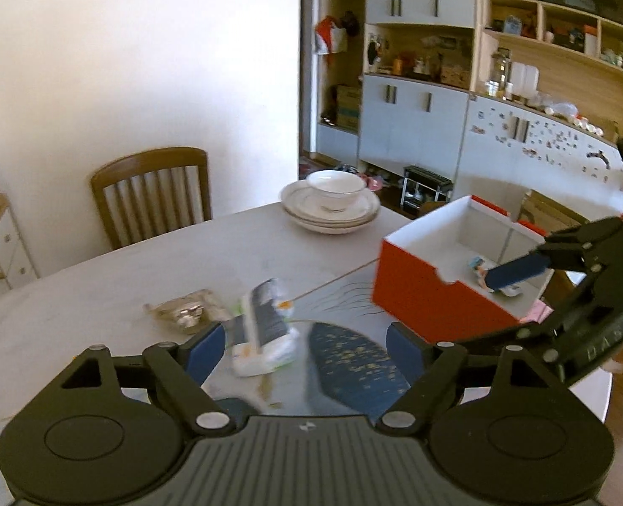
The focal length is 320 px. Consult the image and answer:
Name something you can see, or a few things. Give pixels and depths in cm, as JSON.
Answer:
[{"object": "bowl", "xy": [331, 207], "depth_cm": 60.7}, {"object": "small printed card", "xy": [479, 266], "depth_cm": 51.0}, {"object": "crumpled foil wrapper", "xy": [185, 310], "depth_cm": 37.1}, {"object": "red box", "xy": [432, 300], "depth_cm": 36.7}]

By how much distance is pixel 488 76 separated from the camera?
167.9 cm

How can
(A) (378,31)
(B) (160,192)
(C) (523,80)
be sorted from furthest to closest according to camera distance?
1. (A) (378,31)
2. (C) (523,80)
3. (B) (160,192)

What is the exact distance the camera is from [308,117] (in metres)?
3.04

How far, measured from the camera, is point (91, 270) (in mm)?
487

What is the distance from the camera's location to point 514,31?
1.33m

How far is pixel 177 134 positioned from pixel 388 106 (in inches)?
70.93

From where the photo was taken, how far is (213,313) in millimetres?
393

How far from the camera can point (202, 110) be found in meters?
1.08

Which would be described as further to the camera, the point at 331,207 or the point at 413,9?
the point at 413,9

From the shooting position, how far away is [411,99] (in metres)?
2.08

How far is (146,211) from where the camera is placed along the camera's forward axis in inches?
43.23

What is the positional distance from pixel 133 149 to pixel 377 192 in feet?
6.68

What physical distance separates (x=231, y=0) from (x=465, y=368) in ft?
4.36

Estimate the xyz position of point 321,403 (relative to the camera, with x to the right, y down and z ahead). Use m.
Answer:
(0.011, 0.166, 0.321)

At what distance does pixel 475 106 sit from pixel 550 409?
2.17 metres

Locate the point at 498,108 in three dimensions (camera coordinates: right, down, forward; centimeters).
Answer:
(117.3, -90.0, 157.4)
